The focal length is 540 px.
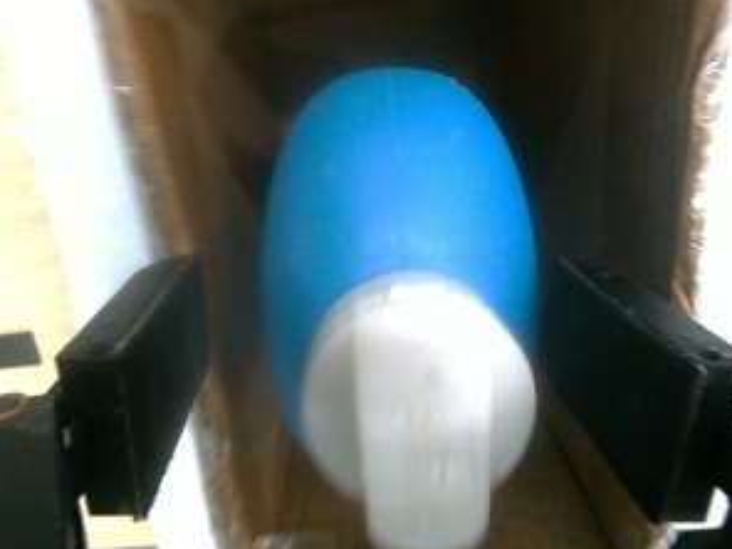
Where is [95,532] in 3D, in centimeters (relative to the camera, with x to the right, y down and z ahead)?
(-17.1, 16.3, 32.4)

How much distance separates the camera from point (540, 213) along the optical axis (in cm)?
17.2

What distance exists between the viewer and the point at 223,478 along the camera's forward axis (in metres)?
0.11

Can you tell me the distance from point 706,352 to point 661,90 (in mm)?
55

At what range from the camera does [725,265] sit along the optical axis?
0.27m

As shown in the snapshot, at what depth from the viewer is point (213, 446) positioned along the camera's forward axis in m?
0.10

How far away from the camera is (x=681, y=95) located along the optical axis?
0.10m

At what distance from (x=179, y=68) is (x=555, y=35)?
10.4 cm

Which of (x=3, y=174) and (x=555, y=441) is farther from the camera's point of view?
(x=3, y=174)

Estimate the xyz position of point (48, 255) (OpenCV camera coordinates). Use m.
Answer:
(-0.176, -0.010, 0.282)

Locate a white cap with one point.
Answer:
[416,411]

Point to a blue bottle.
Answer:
[396,211]

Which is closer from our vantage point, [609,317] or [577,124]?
[609,317]

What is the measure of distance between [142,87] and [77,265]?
0.22 metres

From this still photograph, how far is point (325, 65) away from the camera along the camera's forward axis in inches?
9.41

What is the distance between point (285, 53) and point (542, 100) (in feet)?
0.40

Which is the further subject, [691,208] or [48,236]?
[48,236]

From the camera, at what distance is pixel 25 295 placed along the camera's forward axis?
29.0 cm

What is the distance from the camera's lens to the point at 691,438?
7.0cm
